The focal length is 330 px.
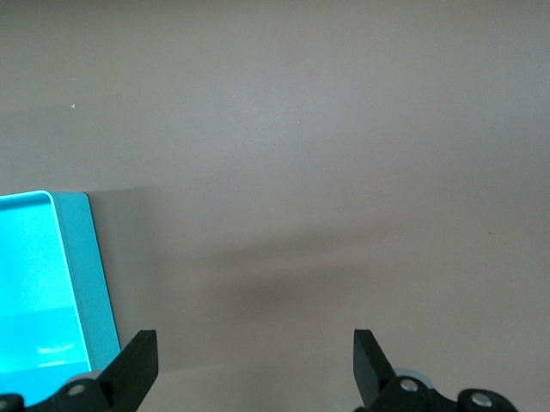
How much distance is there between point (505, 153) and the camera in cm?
54.9

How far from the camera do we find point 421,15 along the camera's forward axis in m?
0.519

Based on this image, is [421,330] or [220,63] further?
[421,330]

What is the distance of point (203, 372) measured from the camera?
60.1cm

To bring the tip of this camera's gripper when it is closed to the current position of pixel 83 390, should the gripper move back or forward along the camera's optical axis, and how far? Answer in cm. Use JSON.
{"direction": "back", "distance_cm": 6.2}

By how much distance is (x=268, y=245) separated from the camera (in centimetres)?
56.9

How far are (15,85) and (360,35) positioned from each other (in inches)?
22.04

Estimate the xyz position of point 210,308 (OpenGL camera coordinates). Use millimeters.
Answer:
(-117, -174, -584)

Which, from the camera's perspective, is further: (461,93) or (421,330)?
(421,330)

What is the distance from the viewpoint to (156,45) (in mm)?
525

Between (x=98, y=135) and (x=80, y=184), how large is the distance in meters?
0.090

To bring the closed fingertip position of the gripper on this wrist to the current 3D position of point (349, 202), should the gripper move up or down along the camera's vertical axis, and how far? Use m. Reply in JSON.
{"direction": "up", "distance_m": 0.075}

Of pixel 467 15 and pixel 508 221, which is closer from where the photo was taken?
pixel 467 15

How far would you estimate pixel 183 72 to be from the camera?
1.742 ft

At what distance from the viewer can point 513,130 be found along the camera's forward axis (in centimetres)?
54.4

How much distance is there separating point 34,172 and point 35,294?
21.6 cm

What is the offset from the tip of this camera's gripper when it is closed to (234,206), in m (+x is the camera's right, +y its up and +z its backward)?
(-0.063, 0.068, -0.396)

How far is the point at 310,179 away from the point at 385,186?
126 millimetres

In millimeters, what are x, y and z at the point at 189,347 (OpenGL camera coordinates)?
(-158, -247, -594)

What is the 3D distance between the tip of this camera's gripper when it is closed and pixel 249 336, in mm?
459

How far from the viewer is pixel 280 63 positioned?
52.9cm

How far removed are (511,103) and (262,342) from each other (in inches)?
22.94

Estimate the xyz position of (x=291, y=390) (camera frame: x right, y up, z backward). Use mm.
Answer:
(26, -331, -606)

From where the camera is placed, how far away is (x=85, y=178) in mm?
553

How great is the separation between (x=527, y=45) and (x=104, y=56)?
673 mm
